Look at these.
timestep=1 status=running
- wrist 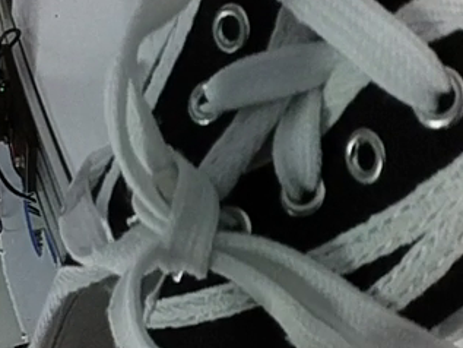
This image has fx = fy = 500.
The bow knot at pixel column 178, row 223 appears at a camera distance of 8 cm.
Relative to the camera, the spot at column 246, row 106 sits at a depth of 8 cm.
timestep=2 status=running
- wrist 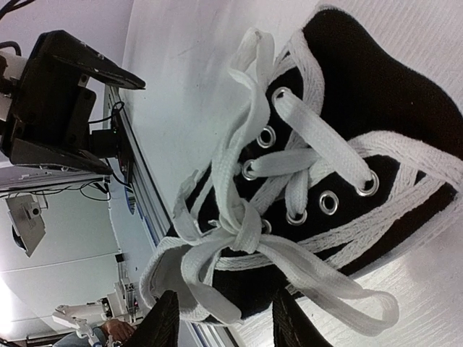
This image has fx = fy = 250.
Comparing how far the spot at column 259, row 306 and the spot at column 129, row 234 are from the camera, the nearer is the spot at column 259, row 306.
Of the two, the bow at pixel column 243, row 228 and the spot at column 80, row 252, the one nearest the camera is the bow at pixel column 243, row 228.
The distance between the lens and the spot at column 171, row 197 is 33 cm.
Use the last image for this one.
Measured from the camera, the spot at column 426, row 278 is 8 cm away.
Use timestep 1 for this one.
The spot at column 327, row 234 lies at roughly 8 cm from the camera.
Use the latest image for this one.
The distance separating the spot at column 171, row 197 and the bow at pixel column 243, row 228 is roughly 26 cm.
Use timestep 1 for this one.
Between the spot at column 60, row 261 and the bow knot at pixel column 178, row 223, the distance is 36 cm.
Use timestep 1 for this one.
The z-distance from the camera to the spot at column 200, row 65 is 9 cm.
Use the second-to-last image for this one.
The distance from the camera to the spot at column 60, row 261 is 41 cm.
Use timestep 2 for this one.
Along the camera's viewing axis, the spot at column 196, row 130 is 25 cm out.
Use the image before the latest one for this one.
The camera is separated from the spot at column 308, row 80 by 8 cm.
